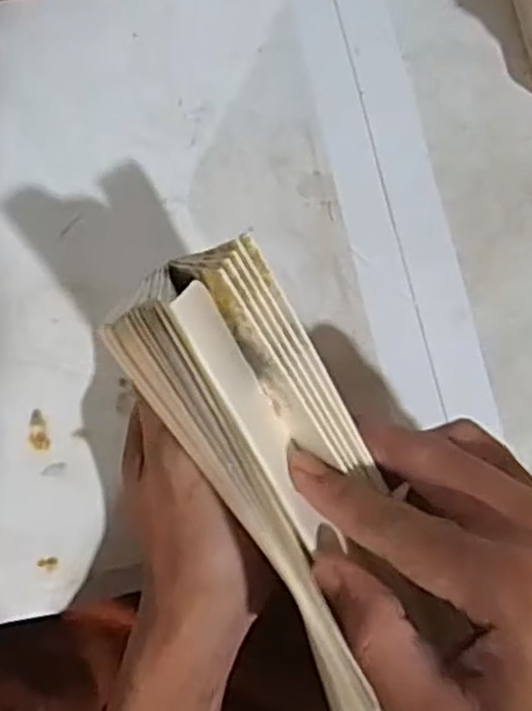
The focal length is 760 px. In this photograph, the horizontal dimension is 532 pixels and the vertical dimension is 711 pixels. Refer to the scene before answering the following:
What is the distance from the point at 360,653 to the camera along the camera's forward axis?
247 mm

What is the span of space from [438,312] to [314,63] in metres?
0.132

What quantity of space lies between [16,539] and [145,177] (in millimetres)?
178

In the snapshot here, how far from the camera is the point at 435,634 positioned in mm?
245

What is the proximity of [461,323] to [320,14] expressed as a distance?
0.162 m

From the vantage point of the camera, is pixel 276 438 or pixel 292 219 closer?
pixel 276 438

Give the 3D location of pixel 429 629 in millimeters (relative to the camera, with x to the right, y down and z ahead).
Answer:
(50, 83, 246)

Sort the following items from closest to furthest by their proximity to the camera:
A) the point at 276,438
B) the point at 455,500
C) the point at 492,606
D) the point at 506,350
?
the point at 492,606 < the point at 455,500 < the point at 276,438 < the point at 506,350

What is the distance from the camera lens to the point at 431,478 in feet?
0.833

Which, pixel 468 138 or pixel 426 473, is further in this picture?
pixel 468 138

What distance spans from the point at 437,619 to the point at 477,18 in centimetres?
27.3

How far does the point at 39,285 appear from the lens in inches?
14.25

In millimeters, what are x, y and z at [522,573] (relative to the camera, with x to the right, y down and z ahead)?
(70, 59, 219)

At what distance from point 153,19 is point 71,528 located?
0.245m

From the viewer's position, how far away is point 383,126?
35.7cm

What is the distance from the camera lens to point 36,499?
0.358m

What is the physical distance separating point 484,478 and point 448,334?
0.121m

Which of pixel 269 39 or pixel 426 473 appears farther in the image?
pixel 269 39

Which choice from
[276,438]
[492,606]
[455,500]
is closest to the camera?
[492,606]

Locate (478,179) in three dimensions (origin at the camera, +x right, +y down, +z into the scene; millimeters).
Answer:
(101, -83, 357)

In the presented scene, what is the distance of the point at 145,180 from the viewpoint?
361 mm

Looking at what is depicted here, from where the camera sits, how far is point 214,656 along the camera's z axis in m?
0.312

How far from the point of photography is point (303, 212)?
1.174 feet
